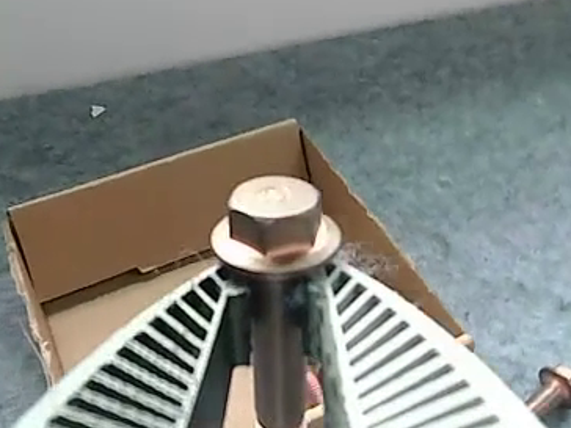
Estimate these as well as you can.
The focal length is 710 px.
> So how far away from us is the bolt at 280,370 in this picture?
Options: 5.0 inches | 8.7 inches
5.0 inches
> Which of the surface at 94,151 or the surface at 336,0 is the shorter distance from the camera?
Options: the surface at 336,0 | the surface at 94,151
the surface at 94,151
> From where the camera is, is the surface at 435,340 the more distant one compared to the surface at 504,326?
Options: No | Yes
No
